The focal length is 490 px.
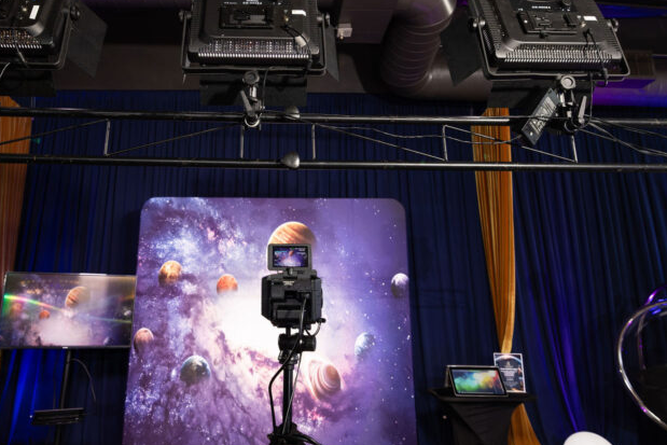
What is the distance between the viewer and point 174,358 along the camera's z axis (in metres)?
3.98

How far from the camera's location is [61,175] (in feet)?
15.2

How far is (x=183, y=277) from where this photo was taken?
13.4 feet

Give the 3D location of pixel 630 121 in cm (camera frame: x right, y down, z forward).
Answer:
(133, -47, 234)

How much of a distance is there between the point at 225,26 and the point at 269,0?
257mm

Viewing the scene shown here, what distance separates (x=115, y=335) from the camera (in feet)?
12.2

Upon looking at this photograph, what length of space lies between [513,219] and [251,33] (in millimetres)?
3950

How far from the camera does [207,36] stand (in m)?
1.95

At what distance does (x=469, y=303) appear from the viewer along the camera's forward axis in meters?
5.05

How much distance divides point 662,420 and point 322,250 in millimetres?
3073

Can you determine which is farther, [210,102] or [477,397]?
[477,397]

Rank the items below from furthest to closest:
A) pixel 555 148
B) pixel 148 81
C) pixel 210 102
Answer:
pixel 555 148
pixel 148 81
pixel 210 102

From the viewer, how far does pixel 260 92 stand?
6.85ft

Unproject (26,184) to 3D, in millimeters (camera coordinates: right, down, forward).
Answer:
(-3113, -375, 4566)

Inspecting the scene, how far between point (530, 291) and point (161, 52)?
4568mm

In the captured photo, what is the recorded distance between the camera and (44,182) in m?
4.58

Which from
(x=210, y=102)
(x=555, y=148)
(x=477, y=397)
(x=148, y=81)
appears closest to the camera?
(x=210, y=102)

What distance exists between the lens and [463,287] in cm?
507

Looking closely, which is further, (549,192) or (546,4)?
(549,192)

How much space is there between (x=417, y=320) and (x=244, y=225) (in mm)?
1956

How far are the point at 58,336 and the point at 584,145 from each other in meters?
5.68

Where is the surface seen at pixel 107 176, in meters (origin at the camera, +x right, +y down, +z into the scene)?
(-2.34, -0.48, 4.75)

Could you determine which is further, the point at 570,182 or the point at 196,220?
the point at 570,182
